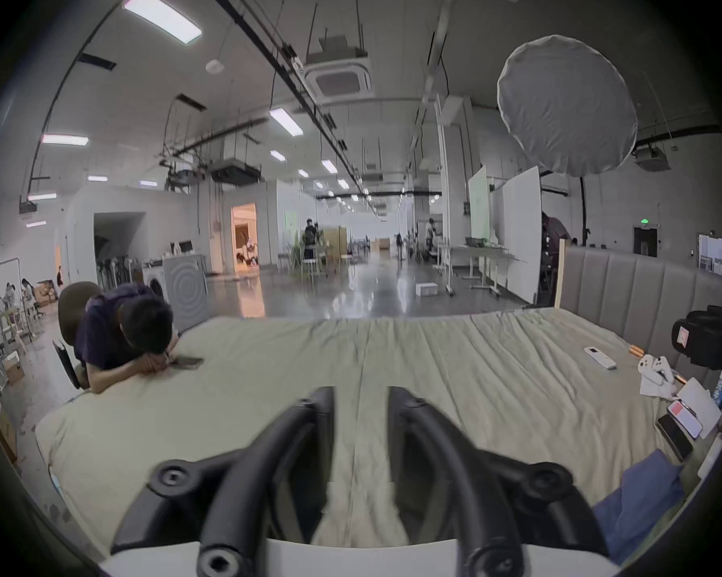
Measured from the camera, the surface at x=401, y=270 is 5.69 meters away.
The distance between the lens and the surface at x=493, y=153 is 5.27 meters.
The scene depth at the surface at x=322, y=98 is 2.84 meters.
The range from the camera to the surface at x=396, y=383 is 0.55 meters.
